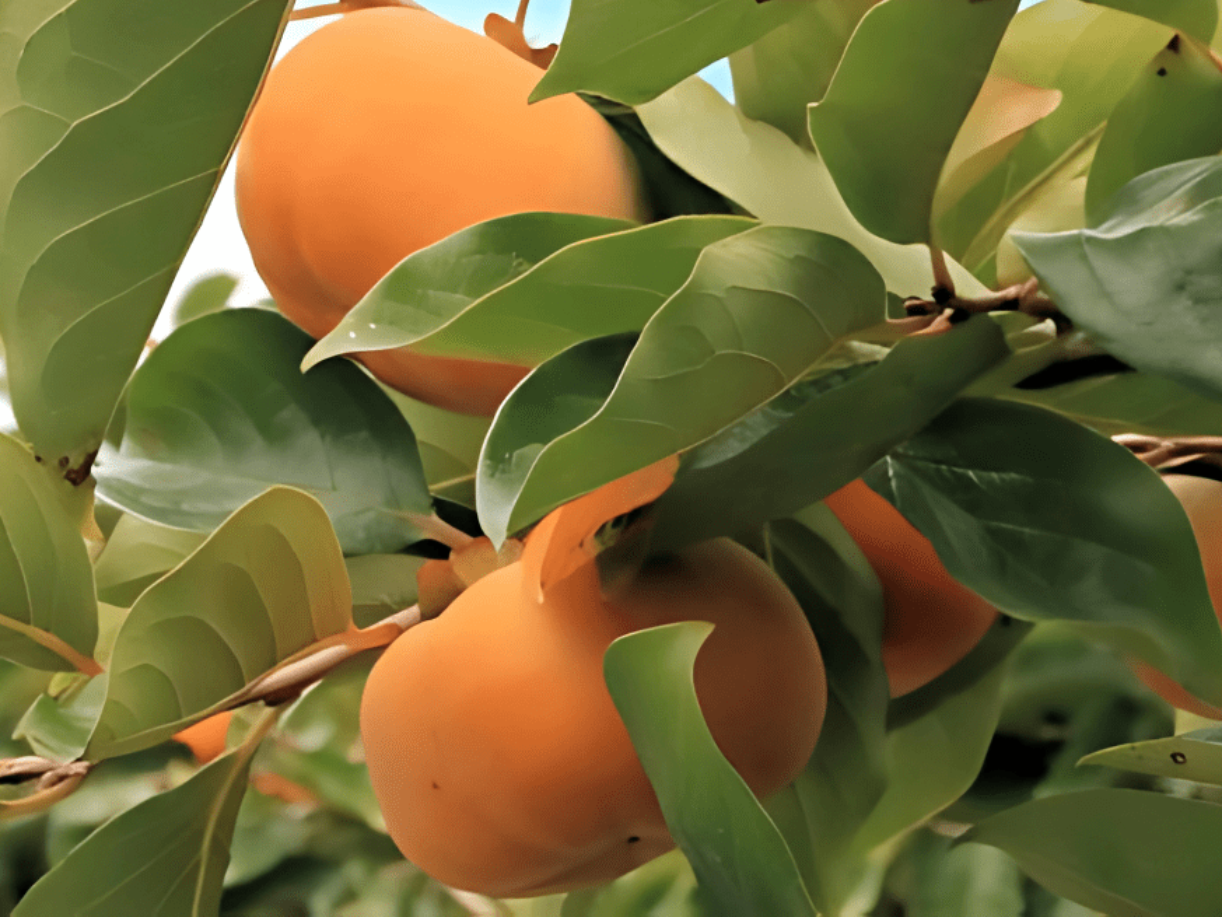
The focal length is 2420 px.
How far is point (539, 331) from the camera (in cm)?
41.7
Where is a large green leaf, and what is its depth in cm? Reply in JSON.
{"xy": [527, 287], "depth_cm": 40.7}
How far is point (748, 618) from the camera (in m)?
0.44
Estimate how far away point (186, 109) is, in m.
0.40
